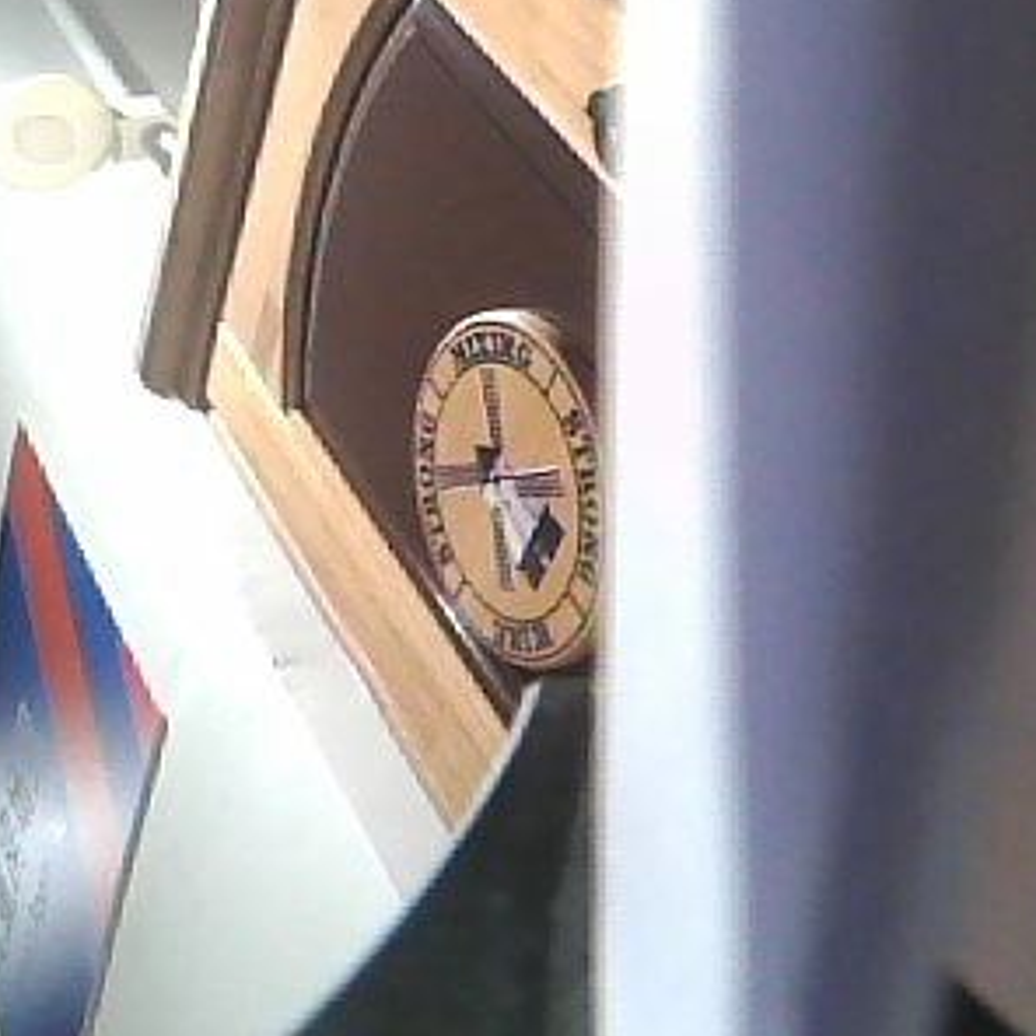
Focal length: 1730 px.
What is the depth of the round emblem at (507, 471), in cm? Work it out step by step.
Physical size ≈ 15.5 cm
Edges: (507, 313), (507, 663)
Apparent size = 663 − 313 = 350 px
Distance = focal length × physical size ÷ apparent size = 1730 × 15.5 ÷ 350 = 76.6 cm
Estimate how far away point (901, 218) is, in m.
0.100
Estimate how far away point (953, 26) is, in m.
0.132
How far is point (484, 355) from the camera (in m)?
0.748
